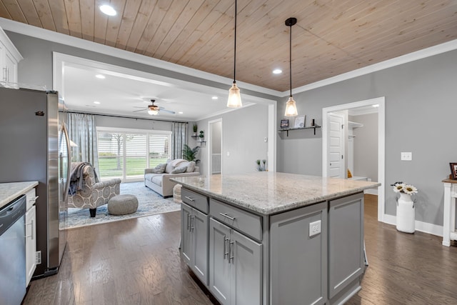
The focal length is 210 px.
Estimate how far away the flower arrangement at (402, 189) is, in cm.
302.1
